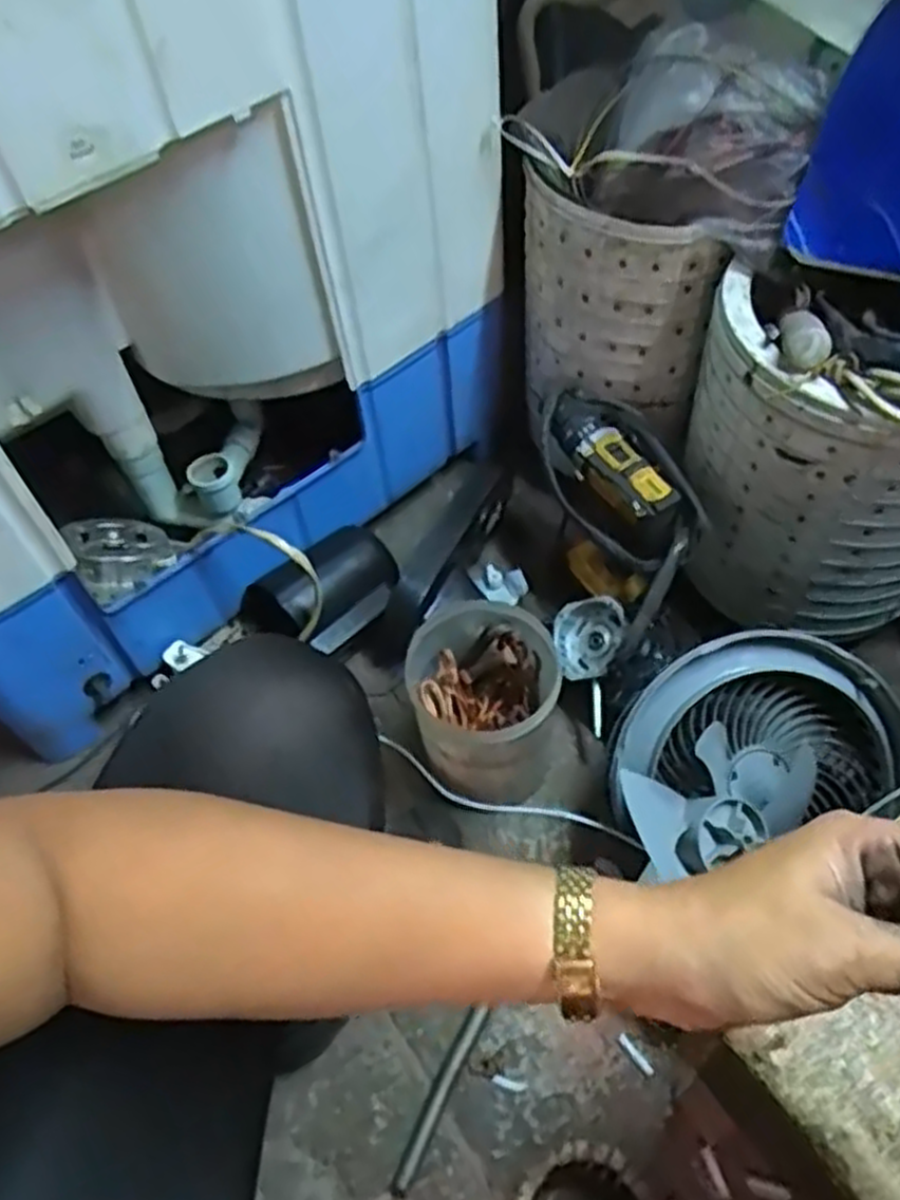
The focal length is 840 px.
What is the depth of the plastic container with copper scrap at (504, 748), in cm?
79.3
